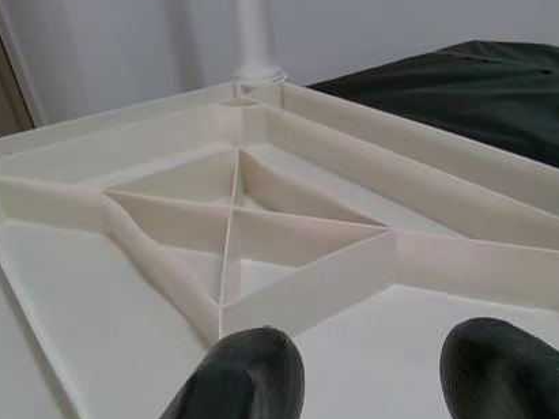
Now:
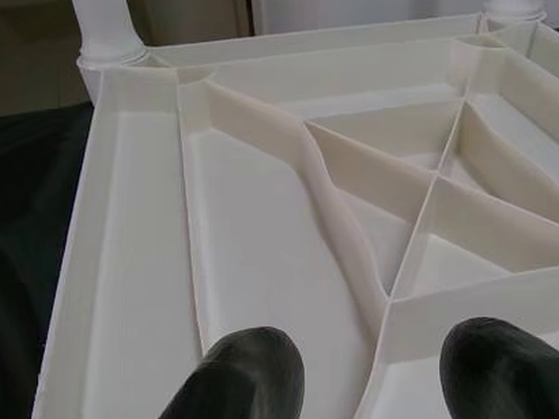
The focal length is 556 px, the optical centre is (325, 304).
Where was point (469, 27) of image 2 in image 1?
[228, 93]
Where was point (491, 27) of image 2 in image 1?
[246, 91]
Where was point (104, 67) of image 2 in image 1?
out of view
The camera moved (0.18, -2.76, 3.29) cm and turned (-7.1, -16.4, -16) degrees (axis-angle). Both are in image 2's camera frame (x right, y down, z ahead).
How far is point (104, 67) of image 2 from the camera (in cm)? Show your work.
Same point in image 1: out of view, so can't triangulate
Depth ≈ 32.7 cm
